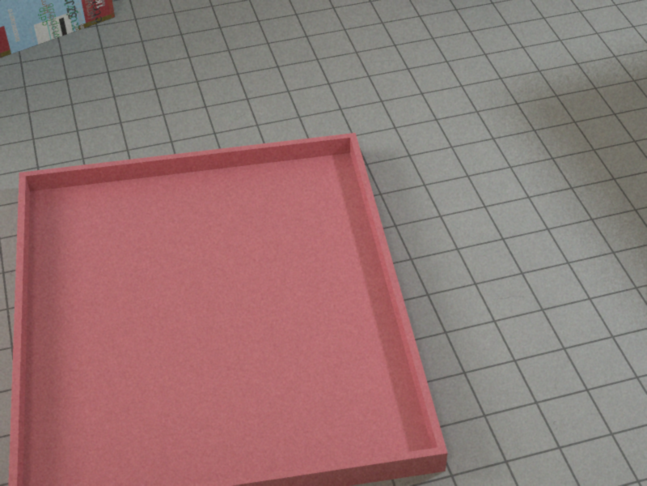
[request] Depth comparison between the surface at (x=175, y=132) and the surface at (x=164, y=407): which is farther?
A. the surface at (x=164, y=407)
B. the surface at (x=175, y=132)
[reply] B
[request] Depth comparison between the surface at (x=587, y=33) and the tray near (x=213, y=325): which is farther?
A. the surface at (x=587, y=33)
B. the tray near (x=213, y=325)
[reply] A
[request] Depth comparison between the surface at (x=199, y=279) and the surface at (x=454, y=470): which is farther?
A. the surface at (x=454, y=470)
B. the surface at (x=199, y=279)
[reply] B
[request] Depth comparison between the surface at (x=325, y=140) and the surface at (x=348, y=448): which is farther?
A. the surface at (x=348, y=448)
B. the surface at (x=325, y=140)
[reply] B
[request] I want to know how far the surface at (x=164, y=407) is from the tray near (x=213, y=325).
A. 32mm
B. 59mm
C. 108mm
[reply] B
